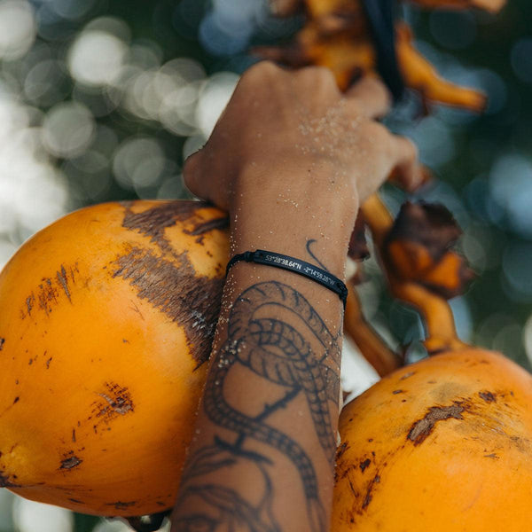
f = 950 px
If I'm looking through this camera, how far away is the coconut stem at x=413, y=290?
Approximately 62.2 centimetres
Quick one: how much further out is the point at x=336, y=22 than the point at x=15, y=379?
Approximately 16.1 centimetres
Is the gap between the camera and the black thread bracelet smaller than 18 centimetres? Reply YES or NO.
NO
